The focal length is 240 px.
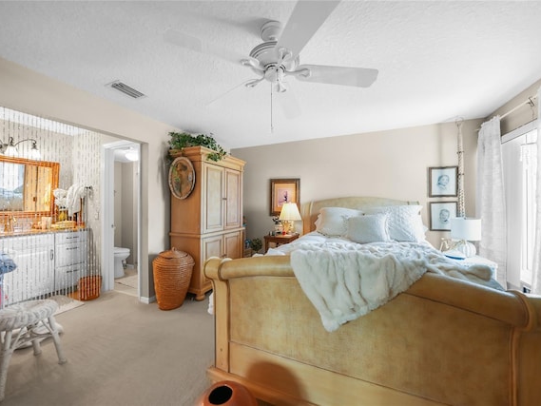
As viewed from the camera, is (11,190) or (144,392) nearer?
(144,392)

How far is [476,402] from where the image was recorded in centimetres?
98

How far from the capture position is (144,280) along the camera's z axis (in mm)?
3002

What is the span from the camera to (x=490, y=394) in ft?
3.17

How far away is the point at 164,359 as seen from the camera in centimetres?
189

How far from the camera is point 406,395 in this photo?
1.08 meters

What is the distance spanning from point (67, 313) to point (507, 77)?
200 inches

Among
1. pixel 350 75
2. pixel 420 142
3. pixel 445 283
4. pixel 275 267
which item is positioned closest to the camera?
pixel 445 283

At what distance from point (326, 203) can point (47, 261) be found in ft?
12.6

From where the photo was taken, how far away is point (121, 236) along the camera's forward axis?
16.2ft

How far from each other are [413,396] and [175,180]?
3.08m

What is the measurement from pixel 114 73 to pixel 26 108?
2.43 feet

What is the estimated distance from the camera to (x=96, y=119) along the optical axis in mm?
2378

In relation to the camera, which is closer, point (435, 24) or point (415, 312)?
point (415, 312)

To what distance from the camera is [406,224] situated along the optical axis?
291 cm

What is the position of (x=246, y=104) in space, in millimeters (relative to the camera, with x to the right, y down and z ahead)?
(-264, -1101, 2626)

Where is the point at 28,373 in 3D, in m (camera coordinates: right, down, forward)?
(-1.77, 1.25, 1.73)

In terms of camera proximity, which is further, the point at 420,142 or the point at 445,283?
the point at 420,142

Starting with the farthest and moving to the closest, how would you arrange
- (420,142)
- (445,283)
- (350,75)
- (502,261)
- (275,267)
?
(420,142) → (502,261) → (350,75) → (275,267) → (445,283)

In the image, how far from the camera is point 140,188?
306 cm

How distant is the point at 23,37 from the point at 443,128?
14.9 ft

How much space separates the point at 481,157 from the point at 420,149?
708 mm

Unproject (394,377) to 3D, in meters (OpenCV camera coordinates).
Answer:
(0.58, 0.82, 1.09)
